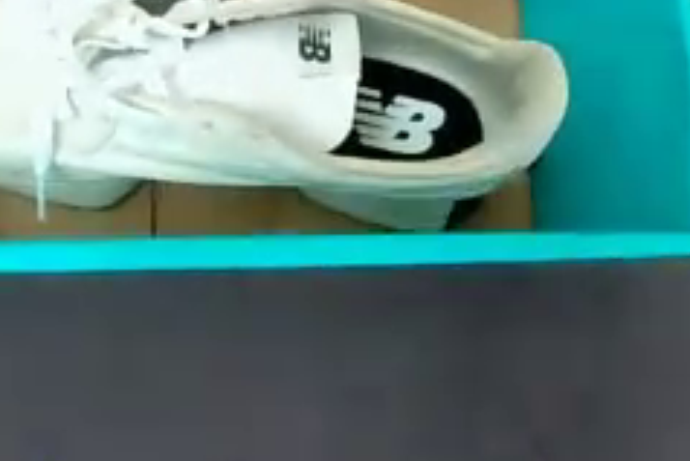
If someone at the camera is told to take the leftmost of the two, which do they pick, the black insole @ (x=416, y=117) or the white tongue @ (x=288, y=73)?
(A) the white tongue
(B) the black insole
A

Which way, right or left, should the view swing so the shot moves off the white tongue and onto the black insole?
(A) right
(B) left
A

